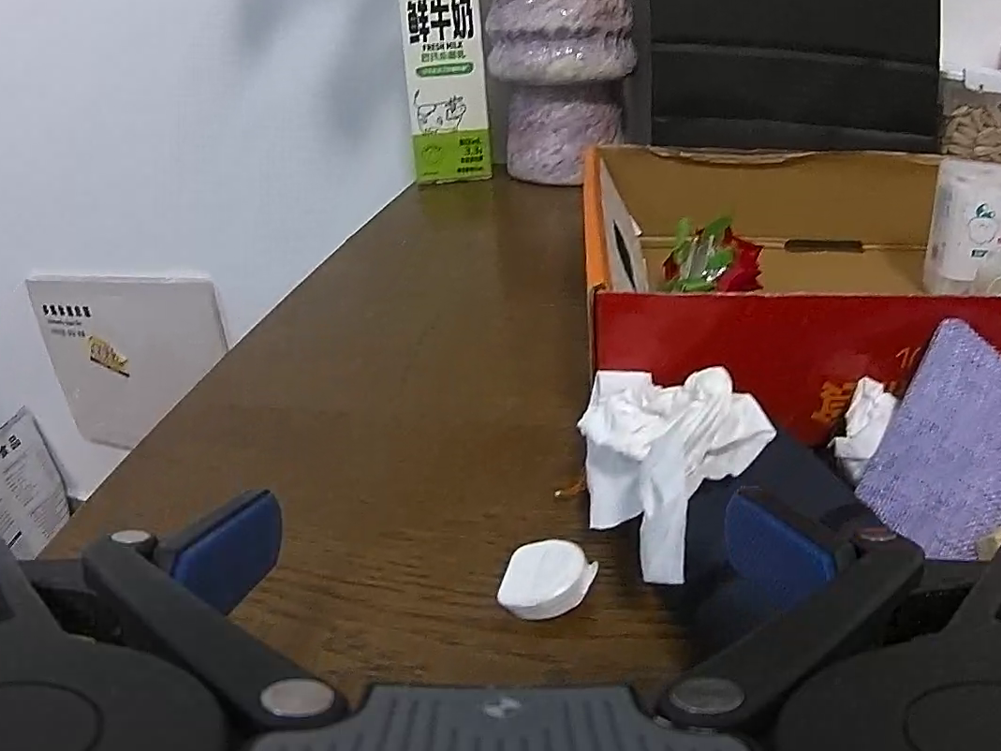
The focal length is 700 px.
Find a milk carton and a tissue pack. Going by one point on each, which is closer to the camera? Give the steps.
Milk carton: pixel (443, 70), depth ≈ 61.2 cm
Tissue pack: pixel (979, 239), depth ≈ 33.8 cm
Comparison: 33.8 < 61.2
Answer: tissue pack
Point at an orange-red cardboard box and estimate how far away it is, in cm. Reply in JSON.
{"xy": [867, 342], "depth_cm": 23.5}
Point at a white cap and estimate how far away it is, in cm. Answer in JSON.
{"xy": [544, 581], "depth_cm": 20.5}
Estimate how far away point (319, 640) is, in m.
0.202
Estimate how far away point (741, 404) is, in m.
0.211
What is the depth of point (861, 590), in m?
0.077
